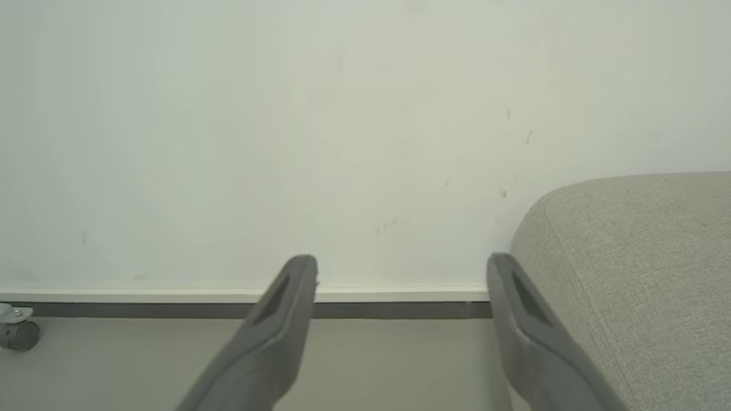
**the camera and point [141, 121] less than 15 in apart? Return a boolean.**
false

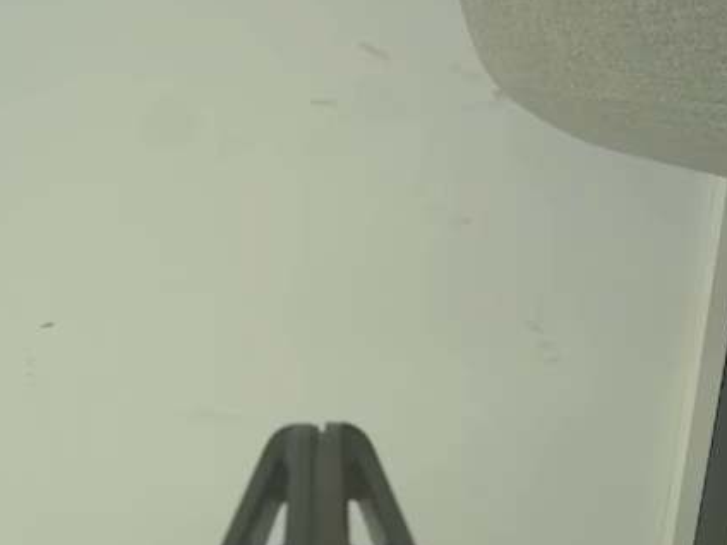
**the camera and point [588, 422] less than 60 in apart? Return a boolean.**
true

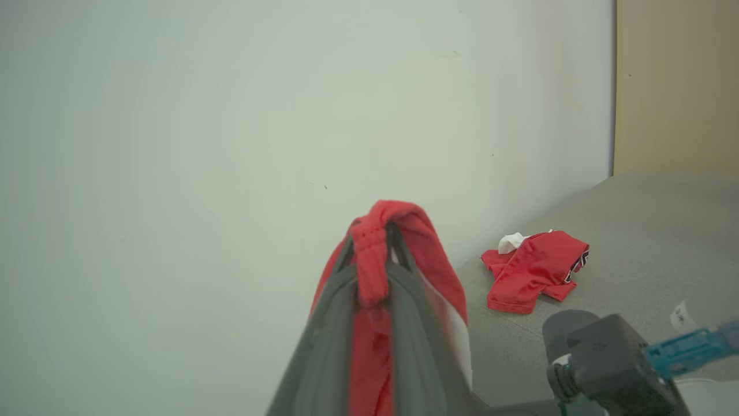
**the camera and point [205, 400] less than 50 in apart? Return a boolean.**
true

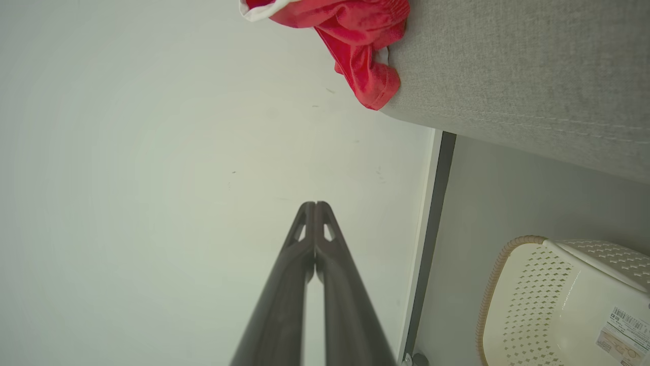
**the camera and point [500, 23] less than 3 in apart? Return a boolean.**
false

